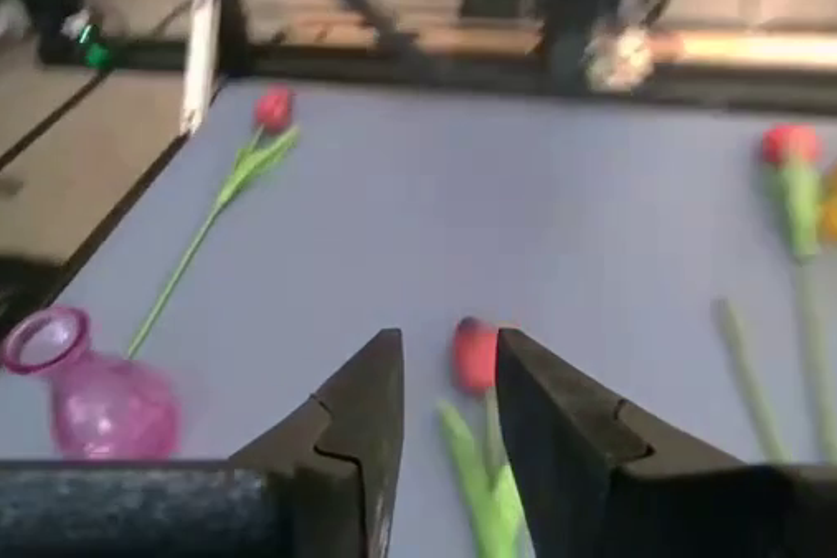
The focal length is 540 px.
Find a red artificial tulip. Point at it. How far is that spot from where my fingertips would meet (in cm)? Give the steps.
Where the fingertips would meet: pixel (451, 355), depth ≈ 10.9 cm
Red artificial tulip: pixel (273, 106), depth ≈ 53.3 cm
Ahead = object depth - fingertip depth = 53.3 - 10.9 = 42.4 cm
Right of the fingertips ≈ -13.7 cm
Down from the fingertips ≈ -17.6 cm
Total distance = sqrt(ahead^2 + right^2 + down^2) = sqrt(42.4^2 + (-13.7)^2 + (-17.6)^2) = 47.9 cm
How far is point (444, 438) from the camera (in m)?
0.314
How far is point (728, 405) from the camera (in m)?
0.317
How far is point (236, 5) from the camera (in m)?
0.576
